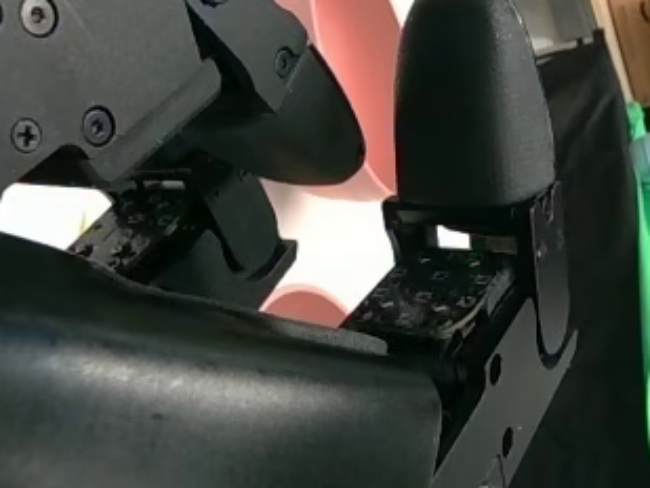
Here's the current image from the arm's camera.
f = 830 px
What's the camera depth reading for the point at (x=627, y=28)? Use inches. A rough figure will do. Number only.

83

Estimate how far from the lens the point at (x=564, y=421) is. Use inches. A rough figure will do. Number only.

40

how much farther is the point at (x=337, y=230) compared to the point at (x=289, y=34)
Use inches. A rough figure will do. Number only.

13

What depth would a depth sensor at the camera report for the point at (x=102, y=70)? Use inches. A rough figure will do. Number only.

3

